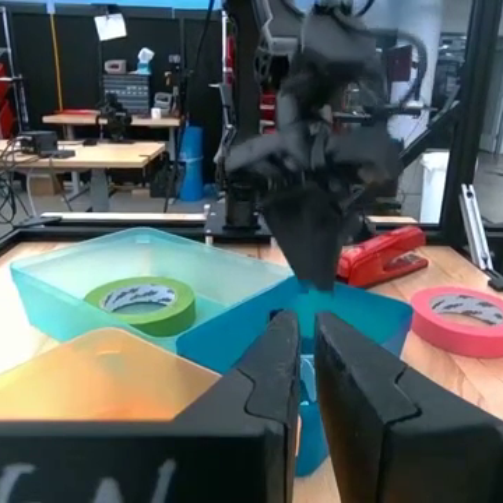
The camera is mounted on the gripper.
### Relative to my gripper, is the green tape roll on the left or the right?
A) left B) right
A

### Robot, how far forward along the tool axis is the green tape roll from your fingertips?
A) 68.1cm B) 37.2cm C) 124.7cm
B

